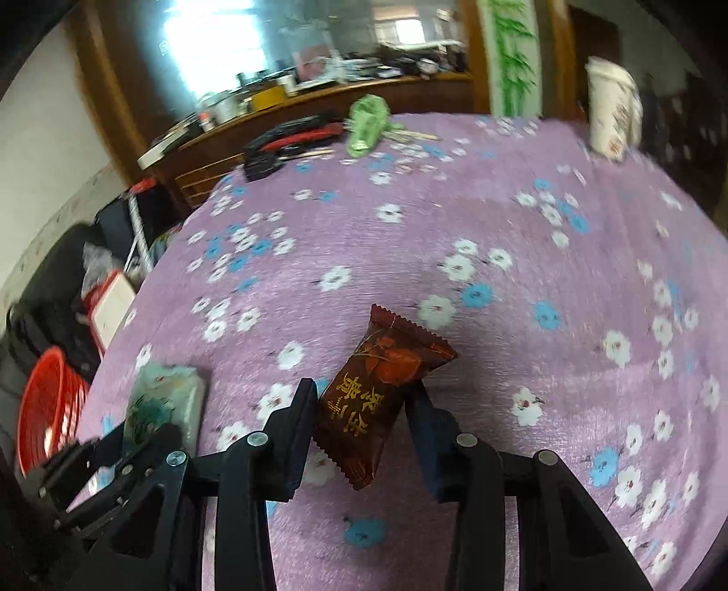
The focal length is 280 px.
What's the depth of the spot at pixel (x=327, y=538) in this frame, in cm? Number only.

10.4

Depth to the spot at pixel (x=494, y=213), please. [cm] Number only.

22.5

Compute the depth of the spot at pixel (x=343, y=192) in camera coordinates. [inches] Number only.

11.6

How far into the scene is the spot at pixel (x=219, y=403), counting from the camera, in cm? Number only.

16.4

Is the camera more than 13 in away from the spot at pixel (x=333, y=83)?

yes

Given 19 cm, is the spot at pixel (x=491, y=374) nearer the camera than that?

yes

